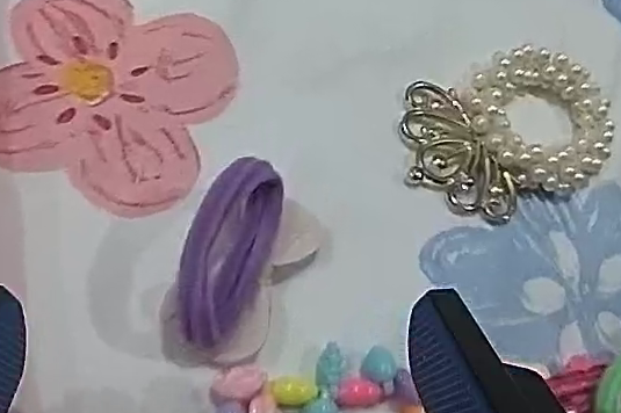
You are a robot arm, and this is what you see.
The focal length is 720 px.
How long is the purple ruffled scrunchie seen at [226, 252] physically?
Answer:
Roughly 4.9 centimeters.
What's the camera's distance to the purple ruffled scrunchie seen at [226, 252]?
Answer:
Roughly 17.4 centimeters.
